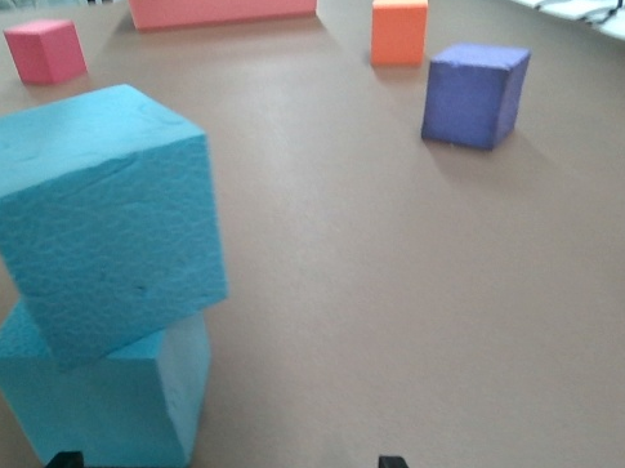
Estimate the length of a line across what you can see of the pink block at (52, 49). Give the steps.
Physical span ≈ 8.2 cm
Edges: (14, 61), (79, 41)
Span in the image = √((79 - 14)² + (61 - 41)²) = 68 px
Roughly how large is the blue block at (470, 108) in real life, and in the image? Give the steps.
Physical span ≈ 7.8 cm
Edges: (464, 145), (482, 45)
Span in the image = √((482 - 464)² + (145 - 45)²) = 102 px
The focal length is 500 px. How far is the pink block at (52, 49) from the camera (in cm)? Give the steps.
Depth = focal length × physical span / span in the image = 500 × 8.2 / 68 = 60.3 cm
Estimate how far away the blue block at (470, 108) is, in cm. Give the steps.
Depth = focal length × physical span / span in the image = 500 × 7.8 / 102 = 38.2 cm
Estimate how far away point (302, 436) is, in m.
0.202
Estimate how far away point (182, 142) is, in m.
0.134
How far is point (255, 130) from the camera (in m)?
0.455
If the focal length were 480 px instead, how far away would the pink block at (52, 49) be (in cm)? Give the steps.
Depth = focal length × physical span / span in the image = 480 × 8.2 / 68 = 57.9 cm
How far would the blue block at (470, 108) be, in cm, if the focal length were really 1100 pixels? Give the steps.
Depth = focal length × physical span / span in the image = 1100 × 7.8 / 102 = 84.1 cm
